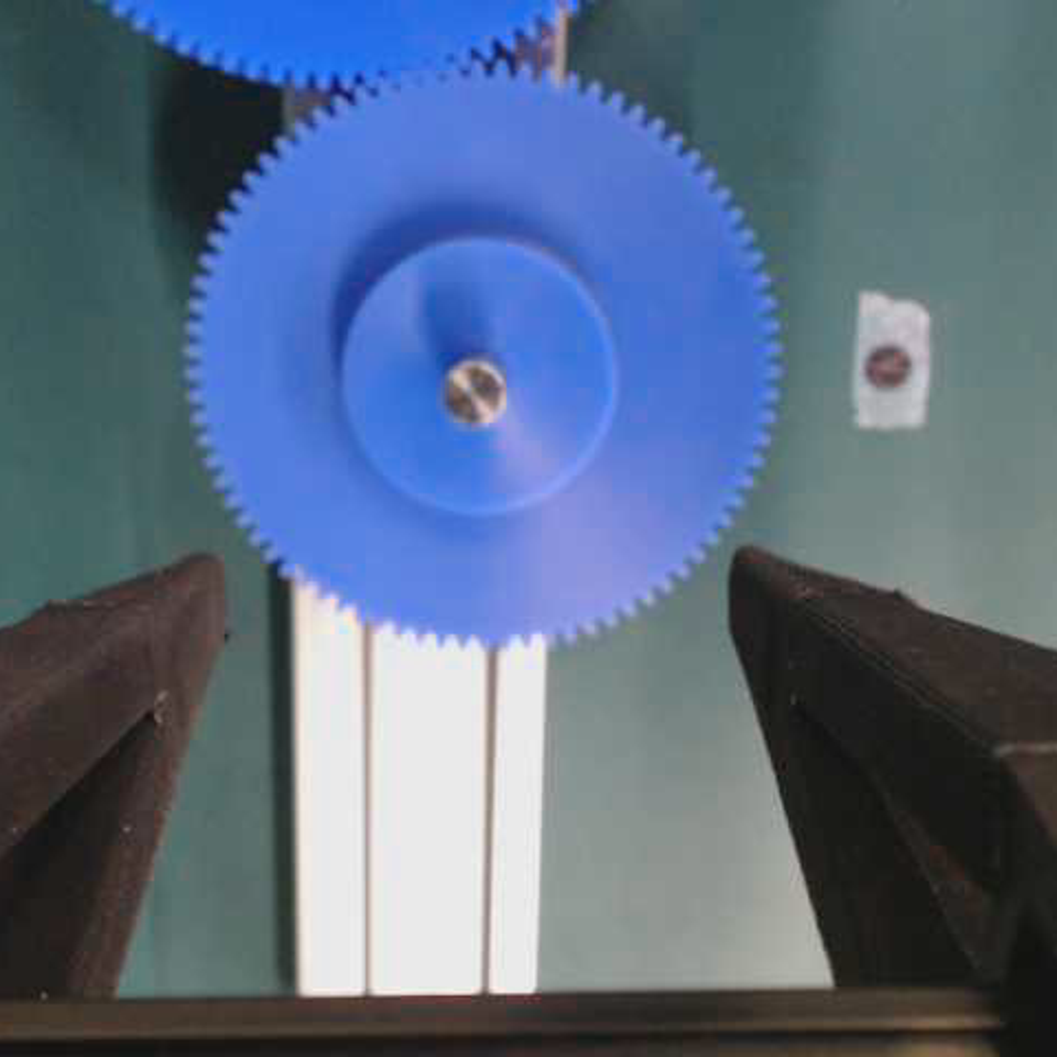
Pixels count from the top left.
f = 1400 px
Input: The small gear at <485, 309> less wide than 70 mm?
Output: Nope
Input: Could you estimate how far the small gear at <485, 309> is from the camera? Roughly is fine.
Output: About 0.27 m
